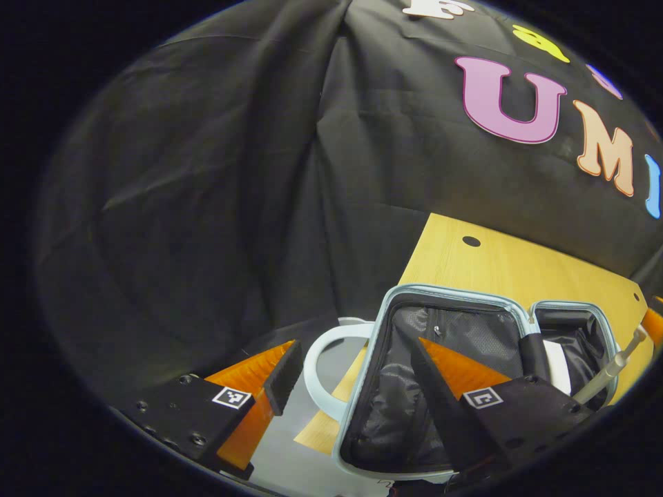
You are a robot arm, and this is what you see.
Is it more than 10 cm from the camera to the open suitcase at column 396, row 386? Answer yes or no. yes
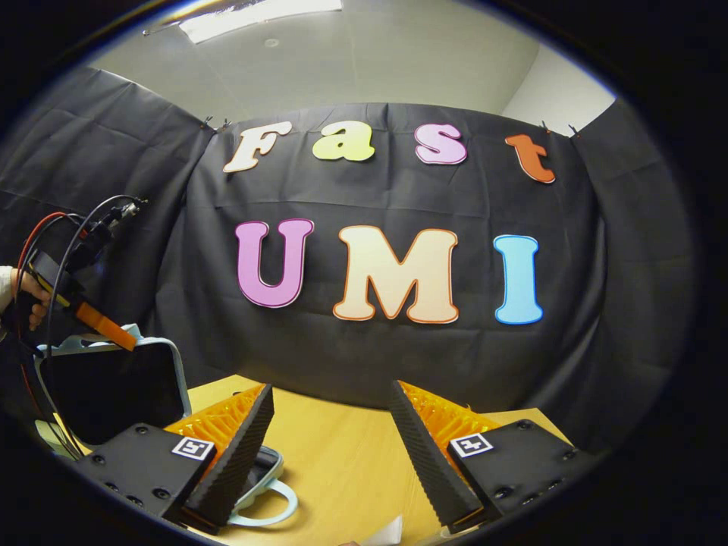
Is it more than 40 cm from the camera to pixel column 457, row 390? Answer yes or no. yes
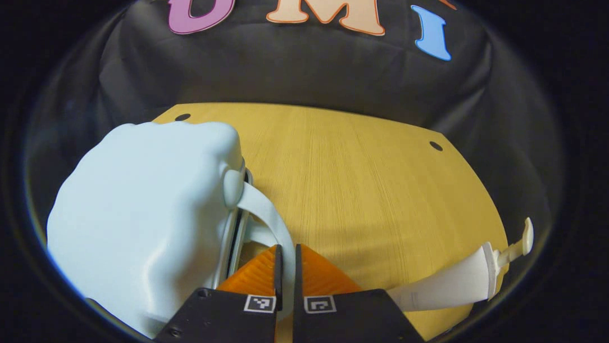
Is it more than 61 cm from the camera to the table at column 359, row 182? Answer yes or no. no
